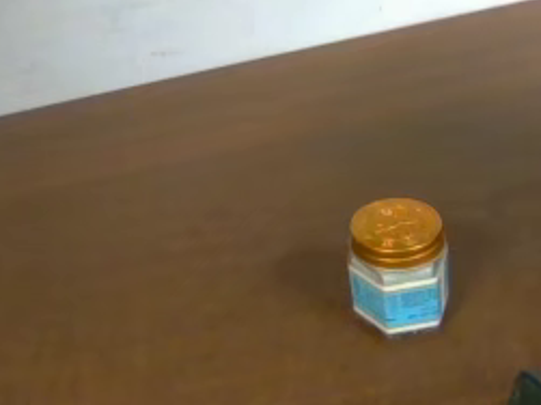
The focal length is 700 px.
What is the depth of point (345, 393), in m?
0.30
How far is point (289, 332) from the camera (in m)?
0.34
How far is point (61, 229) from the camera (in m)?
0.46
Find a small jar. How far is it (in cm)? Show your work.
Pixel: (399, 281)
Opposite edges: (398, 199), (398, 332)
Span in pixels = 332 − 199 = 133 px
Actual span ≈ 6.0 cm
Depth = focal length × actual span ÷ span in pixels = 700 × 6.0 ÷ 133 = 31.6 cm
